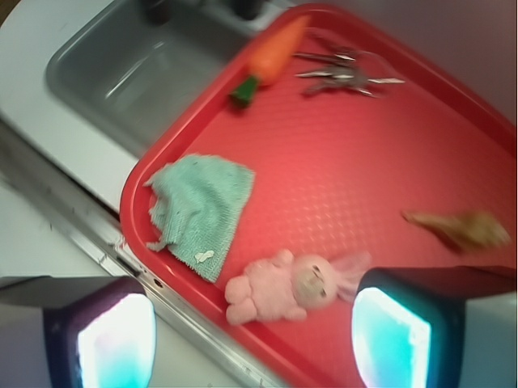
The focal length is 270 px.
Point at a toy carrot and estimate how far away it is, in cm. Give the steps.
Position in the image: (270, 56)
Edges: (255, 49), (283, 67)
Apparent size = sqrt((283 - 255)**2 + (67 - 49)**2) = 33 px
Actual size ~ 3.0 cm
Distance = focal length * actual size / apparent size = 270 * 3.0 / 33 = 24.5 cm
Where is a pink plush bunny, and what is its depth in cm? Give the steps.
Position in the image: (278, 287)
Edges: (296, 259), (300, 319)
Apparent size = sqrt((300 - 296)**2 + (319 - 259)**2) = 60 px
Actual size ~ 4.1 cm
Distance = focal length * actual size / apparent size = 270 * 4.1 / 60 = 18.4 cm
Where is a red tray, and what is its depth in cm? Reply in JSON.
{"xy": [341, 159], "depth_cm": 23.1}
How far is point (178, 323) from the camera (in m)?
0.194
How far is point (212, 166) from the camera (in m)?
0.220
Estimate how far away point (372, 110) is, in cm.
24.5
